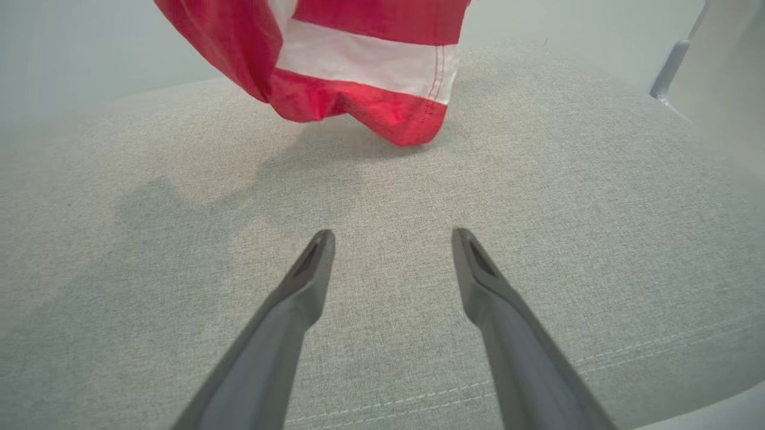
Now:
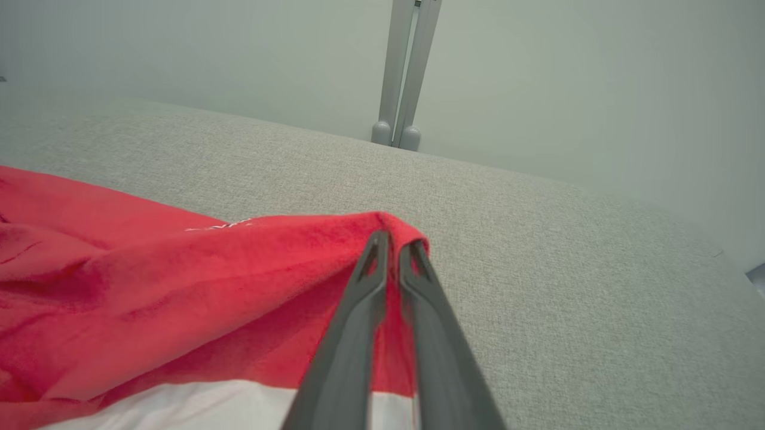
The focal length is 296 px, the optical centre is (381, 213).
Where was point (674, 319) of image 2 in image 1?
[495, 74]
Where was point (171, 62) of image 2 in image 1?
[114, 86]
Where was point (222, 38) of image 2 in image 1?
[147, 49]
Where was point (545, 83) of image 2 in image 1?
out of view
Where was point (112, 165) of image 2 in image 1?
[98, 121]
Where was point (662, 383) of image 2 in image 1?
[480, 98]
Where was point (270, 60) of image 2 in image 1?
[191, 53]
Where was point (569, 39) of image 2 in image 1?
out of view
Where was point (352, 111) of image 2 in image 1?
hidden
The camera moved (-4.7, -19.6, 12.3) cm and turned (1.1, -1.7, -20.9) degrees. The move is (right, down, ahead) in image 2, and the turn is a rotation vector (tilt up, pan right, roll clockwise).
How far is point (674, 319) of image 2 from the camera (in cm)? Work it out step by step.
In image 1: (495, 74)
Lens distortion: too large to triangulate
Estimated depth ~ 24.3 cm
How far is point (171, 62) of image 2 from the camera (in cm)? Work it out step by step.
In image 1: (114, 86)
Lens distortion: too large to triangulate
Estimated depth ~ 60.6 cm
